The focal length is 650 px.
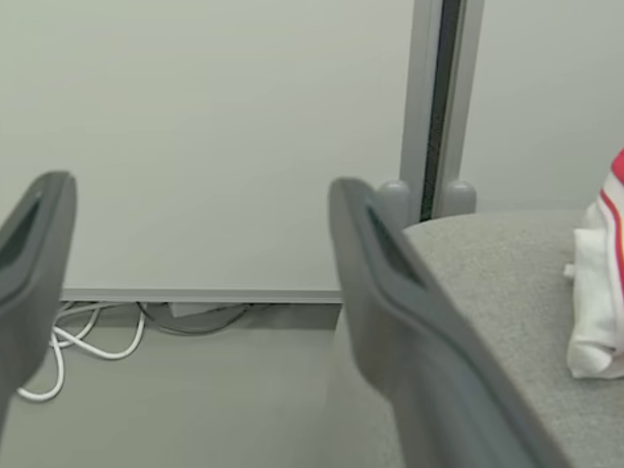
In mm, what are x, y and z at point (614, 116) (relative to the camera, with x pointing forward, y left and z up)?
(794, -345, 138)

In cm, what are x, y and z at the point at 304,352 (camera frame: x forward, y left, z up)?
(90.4, 1.5, -15.8)

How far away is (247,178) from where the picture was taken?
2.629ft

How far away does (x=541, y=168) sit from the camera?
32.48 inches

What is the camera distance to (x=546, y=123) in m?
0.79

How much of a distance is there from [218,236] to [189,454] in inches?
10.33

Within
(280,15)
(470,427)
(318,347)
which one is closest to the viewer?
(470,427)

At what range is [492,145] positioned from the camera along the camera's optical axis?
80.6 centimetres

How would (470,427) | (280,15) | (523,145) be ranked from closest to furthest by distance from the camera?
(470,427) → (280,15) → (523,145)

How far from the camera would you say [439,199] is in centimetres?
84.4

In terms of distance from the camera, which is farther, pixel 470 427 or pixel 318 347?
pixel 318 347

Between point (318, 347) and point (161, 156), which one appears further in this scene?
point (318, 347)

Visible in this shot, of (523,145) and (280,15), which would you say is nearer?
(280,15)

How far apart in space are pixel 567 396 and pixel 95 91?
0.59 meters

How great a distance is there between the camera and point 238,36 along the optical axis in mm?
709

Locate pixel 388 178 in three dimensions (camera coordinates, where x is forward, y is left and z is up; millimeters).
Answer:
(814, -90, 69)

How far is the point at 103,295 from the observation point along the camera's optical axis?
871 millimetres

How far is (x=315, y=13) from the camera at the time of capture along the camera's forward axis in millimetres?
705

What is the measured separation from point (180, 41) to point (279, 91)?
0.13 metres

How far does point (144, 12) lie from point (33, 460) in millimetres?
523

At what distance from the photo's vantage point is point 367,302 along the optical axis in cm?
8.7

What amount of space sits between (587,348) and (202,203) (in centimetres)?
55.7

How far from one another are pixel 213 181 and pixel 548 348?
50.8 centimetres
